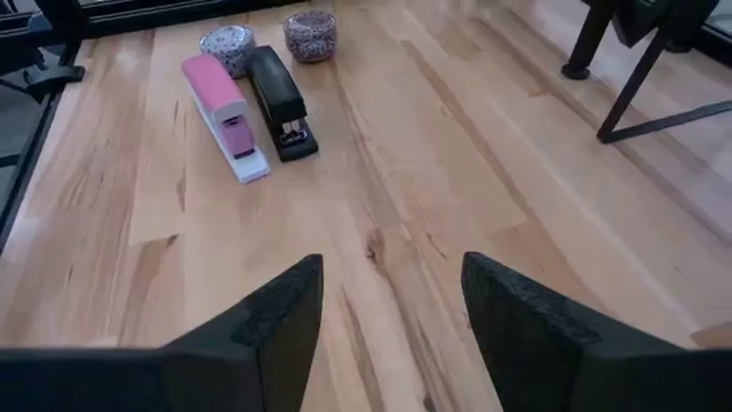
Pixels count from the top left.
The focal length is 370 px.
[request] Looking at this photo, which direction (right or left) should the gripper shift to avoid the black stapler seen at [280, 101]?
[reply] right
[request] Which direction, right or left, takes the gripper closer to the pink stapler seen at [217, 95]?
[reply] left
[request] Assess: does a 30 centimeters forward motion of the gripper leave the fingertips short of the black stapler seen at [280, 101]?
[reply] no
